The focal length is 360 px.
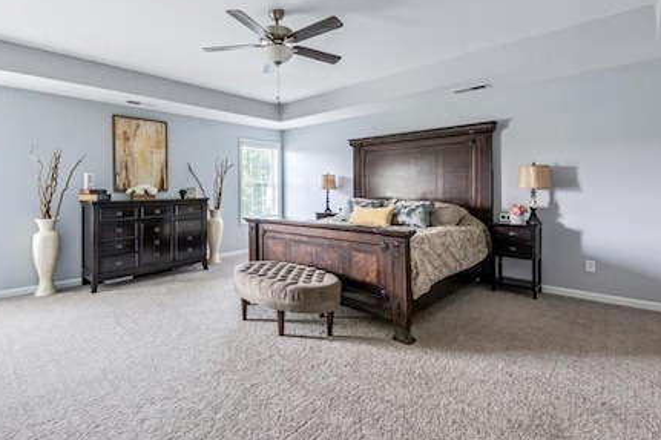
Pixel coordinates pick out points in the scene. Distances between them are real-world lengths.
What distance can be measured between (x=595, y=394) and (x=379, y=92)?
3803 mm

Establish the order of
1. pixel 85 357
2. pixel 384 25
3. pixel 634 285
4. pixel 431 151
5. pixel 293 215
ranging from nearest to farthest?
1. pixel 85 357
2. pixel 384 25
3. pixel 634 285
4. pixel 431 151
5. pixel 293 215

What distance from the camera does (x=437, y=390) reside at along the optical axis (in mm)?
2344

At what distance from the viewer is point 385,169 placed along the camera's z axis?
225 inches

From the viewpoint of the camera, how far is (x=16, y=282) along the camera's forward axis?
4.01m

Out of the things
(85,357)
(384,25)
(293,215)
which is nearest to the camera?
(85,357)

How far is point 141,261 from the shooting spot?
183 inches

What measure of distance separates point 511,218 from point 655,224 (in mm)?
1231

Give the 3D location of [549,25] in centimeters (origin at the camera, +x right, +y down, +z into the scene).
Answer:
(200, -182, 346)

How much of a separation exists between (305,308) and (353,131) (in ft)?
13.1

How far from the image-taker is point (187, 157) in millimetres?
5683

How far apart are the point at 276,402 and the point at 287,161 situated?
18.3 ft

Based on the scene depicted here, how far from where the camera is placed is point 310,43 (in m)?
3.68

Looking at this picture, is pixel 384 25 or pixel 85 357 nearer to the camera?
pixel 85 357

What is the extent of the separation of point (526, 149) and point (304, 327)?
3398 millimetres

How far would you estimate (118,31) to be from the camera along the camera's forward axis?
10.4 feet

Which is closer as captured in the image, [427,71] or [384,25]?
[384,25]

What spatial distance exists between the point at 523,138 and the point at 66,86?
5427 millimetres

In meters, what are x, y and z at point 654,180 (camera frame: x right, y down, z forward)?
(3.16, -0.42, 3.91)

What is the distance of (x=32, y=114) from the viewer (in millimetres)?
3987

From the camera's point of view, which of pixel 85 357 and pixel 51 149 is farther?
pixel 51 149

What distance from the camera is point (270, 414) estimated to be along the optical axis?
2032 millimetres

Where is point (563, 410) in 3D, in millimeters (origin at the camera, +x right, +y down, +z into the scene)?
(1246, 1018, 2190)
